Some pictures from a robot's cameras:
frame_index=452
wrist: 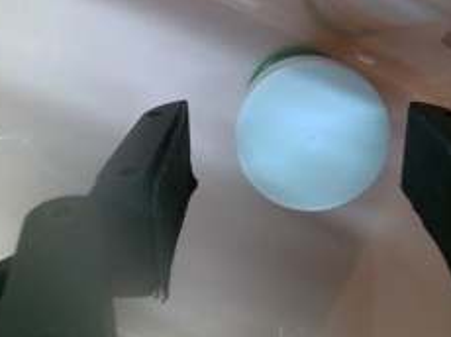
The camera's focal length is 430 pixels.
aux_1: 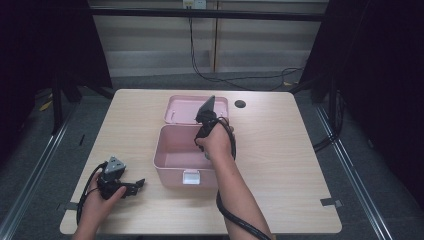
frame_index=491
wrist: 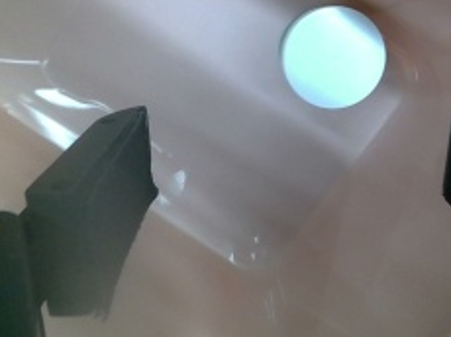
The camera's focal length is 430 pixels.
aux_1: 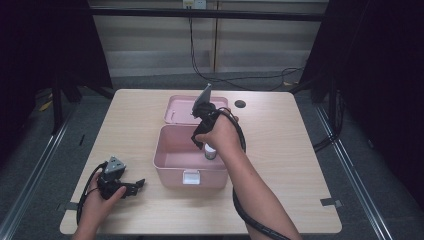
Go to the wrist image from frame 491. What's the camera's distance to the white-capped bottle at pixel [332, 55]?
About 165 millimetres from the camera.
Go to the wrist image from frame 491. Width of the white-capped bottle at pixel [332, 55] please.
Somewhere near 40 millimetres.
